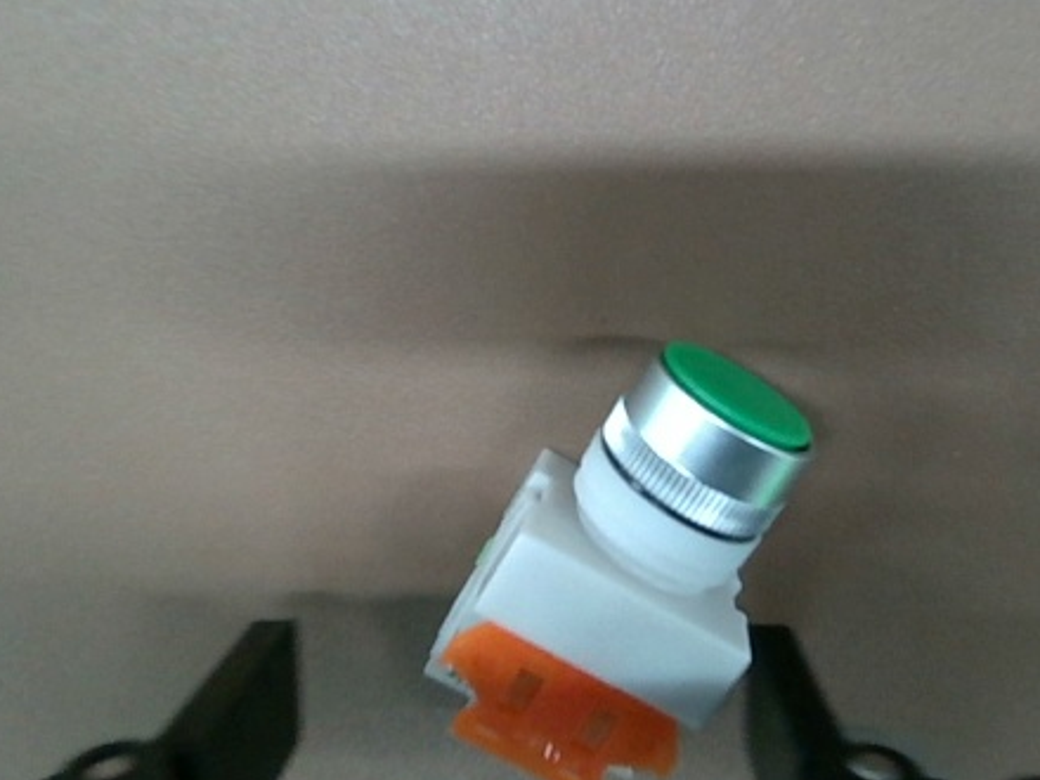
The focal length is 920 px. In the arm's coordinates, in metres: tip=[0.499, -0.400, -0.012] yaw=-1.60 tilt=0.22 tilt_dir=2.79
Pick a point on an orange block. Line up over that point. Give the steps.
Orange block: at (542, 715)
Where the gripper would land: (521, 656)
Error right in the image: about 0.008 m
Error up in the image: about 0.015 m (as if seen from straight overhead; perspective puts the point's pixel below the landing spot)
Image right, in the arm's axes = (cos(yaw), sin(yaw)) = (cos(-1.60), sin(-1.60)) = (-0.029, -1.000)
Image up, in the arm's axes = (-sin(yaw), cos(yaw)) = (1.000, -0.029)
Move = error right * image right + error up * image up = 0.008 * (-0.029, -1.000) + 0.015 * (1.000, -0.029) = (0.015, -0.008) m
Target = tip + move = (0.499, -0.400) + (0.015, -0.008) = (0.514, -0.408) m
Length of the move = sqrt(0.015^2 + (-0.008)^2) = 0.017 m
Already lined up (within 0.02 m)? 0.017 < 0.02, so yes
